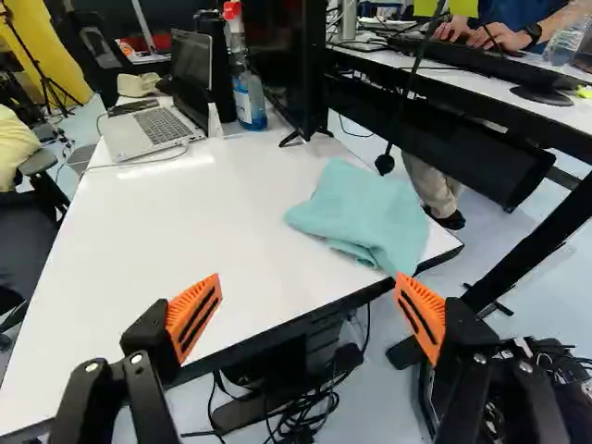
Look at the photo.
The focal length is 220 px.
<question>How far apart are the towel at pixel <356, 208> and the spot at pixel <450, 363> in real space, point to point?</question>
<answer>Around 289 millimeters.</answer>
<question>Out of the spot at pixel <251, 167> and the spot at pixel <361, 233>, which is closer in?</question>
<answer>The spot at pixel <361, 233>.</answer>
<question>Camera distance of the towel at pixel <356, 208>?</question>
<answer>Around 379 millimeters.</answer>
<question>How far away does the spot at pixel <450, 363> sit from the point where this was shot?</question>
<answer>Around 110 millimeters.</answer>
